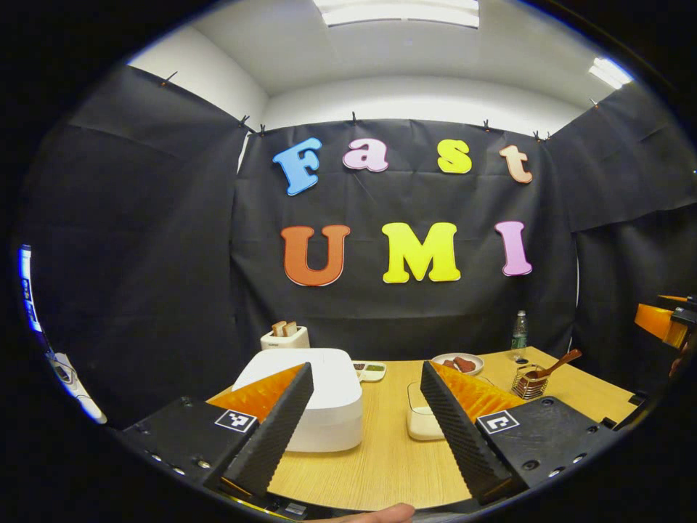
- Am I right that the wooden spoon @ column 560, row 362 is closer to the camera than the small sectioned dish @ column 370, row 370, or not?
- yes
